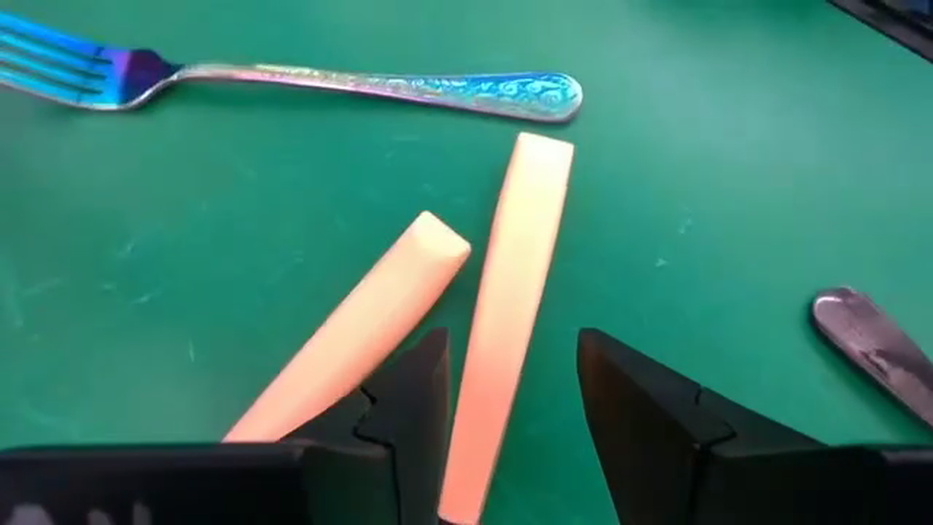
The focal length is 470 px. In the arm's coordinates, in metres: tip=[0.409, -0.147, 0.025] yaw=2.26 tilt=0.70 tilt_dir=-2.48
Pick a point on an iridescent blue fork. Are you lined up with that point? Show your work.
Iridescent blue fork: pixel (322, 80)
Spot straight below the gripper: (513, 351)
Offset right in the picture ≈ -0.059 m
Offset up in the picture ≈ 0.093 m
Picture right, in the arm's axes = (cos(yaw), sin(yaw)) = (cos(2.26), sin(2.26)) = (-0.636, 0.772)
Picture up, in the arm's axes = (-sin(yaw), cos(yaw)) = (-0.772, -0.636)
Move = offset right × picture right + offset up × picture up = -0.059 × (-0.636, 0.772) + 0.093 × (-0.772, -0.636) = (-0.034, -0.105) m
Target = tip + move = (0.409, -0.147) + (-0.034, -0.105) = (0.375, -0.252) m
Distance to move = √((-0.034)² + (-0.105)²) = 0.110 m
Lined up (within 0.02 m)? 0.110 ≥ 0.02, so no
